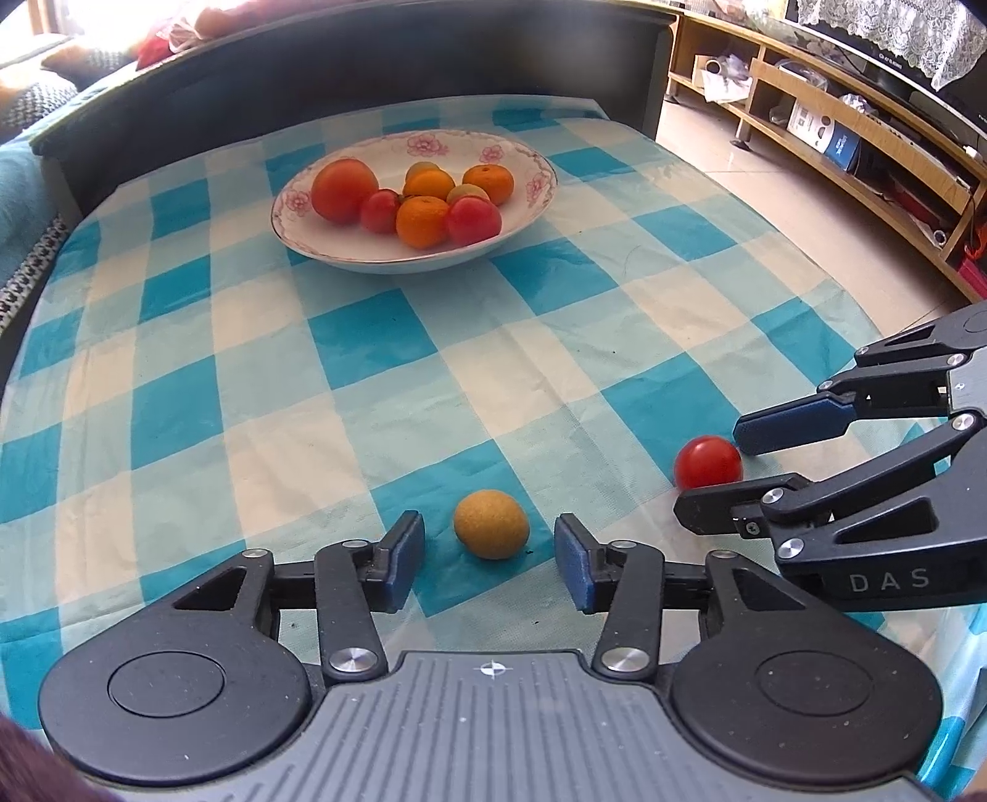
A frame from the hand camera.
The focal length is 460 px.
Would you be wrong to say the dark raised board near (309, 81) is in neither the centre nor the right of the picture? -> no
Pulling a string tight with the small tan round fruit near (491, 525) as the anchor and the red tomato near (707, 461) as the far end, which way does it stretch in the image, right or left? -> right
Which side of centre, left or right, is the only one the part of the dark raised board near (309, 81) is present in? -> left
